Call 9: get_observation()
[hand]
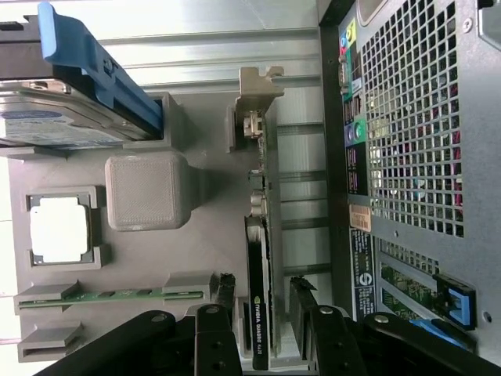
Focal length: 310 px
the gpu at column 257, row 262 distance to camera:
178 mm.
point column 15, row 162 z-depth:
245 mm.
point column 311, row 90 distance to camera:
259 mm.
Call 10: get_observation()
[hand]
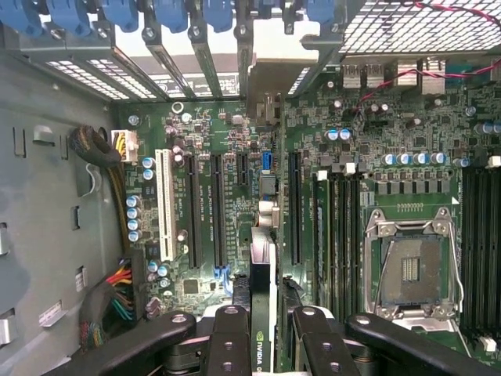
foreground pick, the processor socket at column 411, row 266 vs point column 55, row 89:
Point column 55, row 89.
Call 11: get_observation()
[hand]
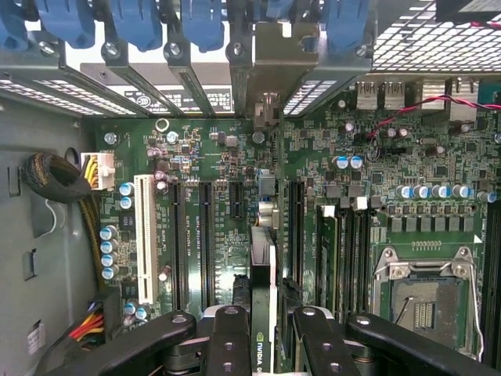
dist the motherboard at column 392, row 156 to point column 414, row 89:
45 mm.
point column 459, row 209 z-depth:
217 mm.
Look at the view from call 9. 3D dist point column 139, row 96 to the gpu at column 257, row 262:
114 mm.
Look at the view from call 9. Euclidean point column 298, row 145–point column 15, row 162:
230 mm.
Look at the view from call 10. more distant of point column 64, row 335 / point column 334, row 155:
Point column 334, row 155.
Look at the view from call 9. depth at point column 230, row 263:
256 mm.
